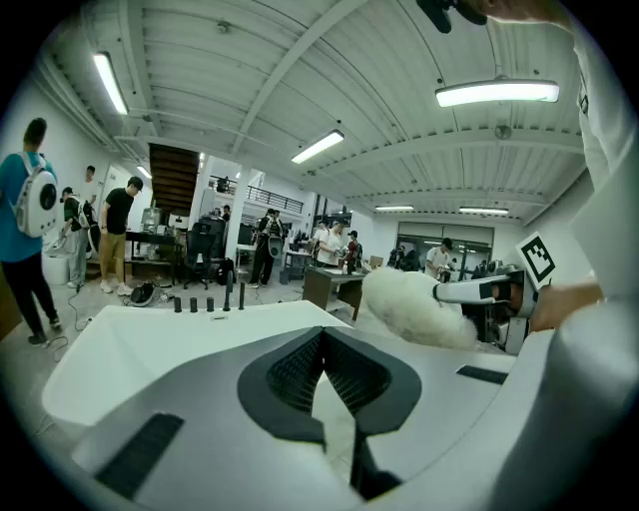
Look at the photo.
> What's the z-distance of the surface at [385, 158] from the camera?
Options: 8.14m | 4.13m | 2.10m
2.10m
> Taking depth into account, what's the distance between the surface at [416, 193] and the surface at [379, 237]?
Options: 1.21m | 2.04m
2.04m
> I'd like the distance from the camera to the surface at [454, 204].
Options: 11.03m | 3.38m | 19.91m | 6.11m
3.38m
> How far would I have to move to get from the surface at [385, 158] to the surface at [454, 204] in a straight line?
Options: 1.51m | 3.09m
3.09m
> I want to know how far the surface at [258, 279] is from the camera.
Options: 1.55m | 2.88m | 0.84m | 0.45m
2.88m
